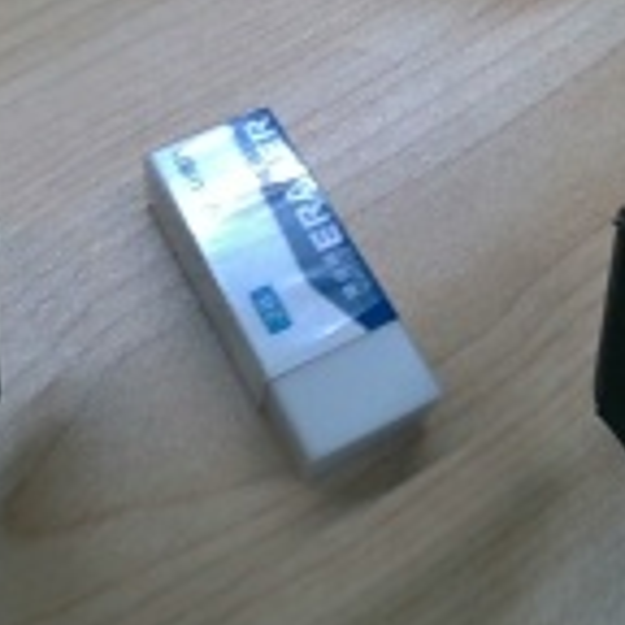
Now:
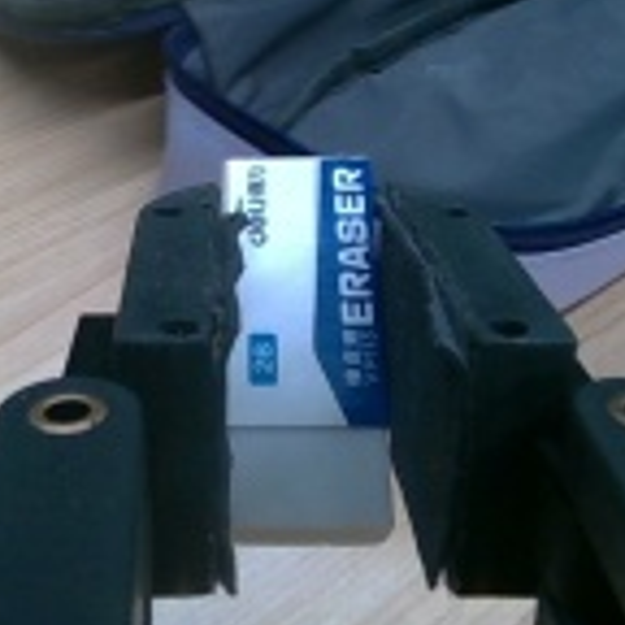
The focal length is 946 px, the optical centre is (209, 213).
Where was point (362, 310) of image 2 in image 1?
moved
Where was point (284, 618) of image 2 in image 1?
[324, 45]
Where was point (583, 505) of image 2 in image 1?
on the gripper
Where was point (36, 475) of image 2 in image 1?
on the gripper
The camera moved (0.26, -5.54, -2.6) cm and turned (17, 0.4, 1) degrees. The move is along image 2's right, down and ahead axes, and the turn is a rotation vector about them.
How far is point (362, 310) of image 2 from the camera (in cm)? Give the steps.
Match in image 1: it moved, so can't triangulate
Depth by eye ≈ 10.3 cm
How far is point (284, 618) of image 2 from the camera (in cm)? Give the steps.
Match in image 1: (324, 45)
Lens distortion: small
Corrected for the turn = (324, 45) rotated by (-17, -0.4, -1) degrees = (316, 326)
Parallax in y = 326 - 618 = -292 px
Pixels from centre = 326 - 213 = 113 px
Depth = (focal length · move down - pixels from centre · move ahead) / parallax = (946 · (-5.54) - 113 · (-2.6)) / (-292) = (-5240.84 - (-293.8)) / (-292) = -4947.04 / (-292) = 16.9 cm
